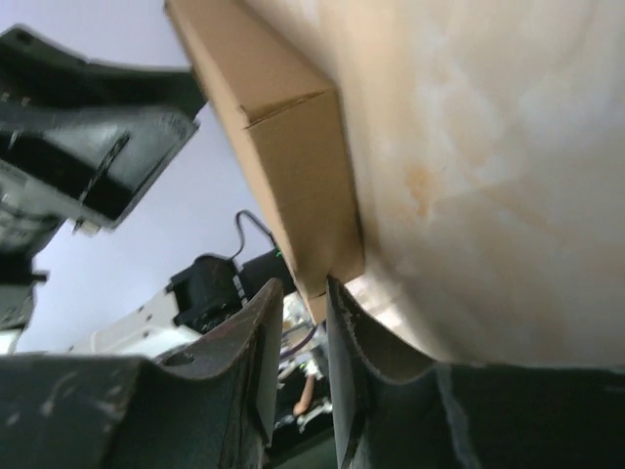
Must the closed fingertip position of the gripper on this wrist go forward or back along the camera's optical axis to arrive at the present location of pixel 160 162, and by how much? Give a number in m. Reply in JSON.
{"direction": "forward", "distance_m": 0.052}

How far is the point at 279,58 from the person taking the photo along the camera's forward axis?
11.2cm

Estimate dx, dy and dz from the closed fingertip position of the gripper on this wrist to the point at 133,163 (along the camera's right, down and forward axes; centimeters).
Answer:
(-9.2, -6.0, 5.4)

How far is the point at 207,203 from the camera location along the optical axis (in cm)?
75.6

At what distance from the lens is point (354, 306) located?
0.379 feet

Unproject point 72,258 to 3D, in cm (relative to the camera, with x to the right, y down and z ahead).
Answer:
(-45.3, 3.9, 71.6)

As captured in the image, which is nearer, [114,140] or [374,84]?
[374,84]

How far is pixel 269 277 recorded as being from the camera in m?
0.47

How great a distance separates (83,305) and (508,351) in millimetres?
875

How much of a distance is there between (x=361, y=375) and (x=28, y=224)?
266 millimetres

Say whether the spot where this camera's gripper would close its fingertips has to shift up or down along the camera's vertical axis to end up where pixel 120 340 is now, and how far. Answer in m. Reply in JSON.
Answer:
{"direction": "down", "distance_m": 0.102}

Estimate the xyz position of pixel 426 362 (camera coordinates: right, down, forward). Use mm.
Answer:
(23, 25, 76)

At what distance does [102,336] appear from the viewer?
0.46m

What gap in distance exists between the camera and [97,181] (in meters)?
0.21

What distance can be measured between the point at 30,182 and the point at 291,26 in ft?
0.55

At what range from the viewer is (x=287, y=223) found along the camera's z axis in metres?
0.12

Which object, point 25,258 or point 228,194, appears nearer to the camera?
point 25,258

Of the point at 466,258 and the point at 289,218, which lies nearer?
the point at 466,258

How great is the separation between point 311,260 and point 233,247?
0.71 meters

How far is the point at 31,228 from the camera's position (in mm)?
252

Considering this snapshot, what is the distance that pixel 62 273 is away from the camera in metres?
0.72

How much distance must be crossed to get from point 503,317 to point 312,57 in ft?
0.27

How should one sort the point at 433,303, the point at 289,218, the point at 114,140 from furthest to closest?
the point at 114,140
the point at 289,218
the point at 433,303

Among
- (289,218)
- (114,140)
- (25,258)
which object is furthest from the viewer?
(25,258)

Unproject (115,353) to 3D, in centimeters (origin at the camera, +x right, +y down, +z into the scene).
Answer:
(-23.3, 13.7, 45.0)

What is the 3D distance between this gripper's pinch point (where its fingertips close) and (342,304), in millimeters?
34

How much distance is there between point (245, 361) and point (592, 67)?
0.228ft
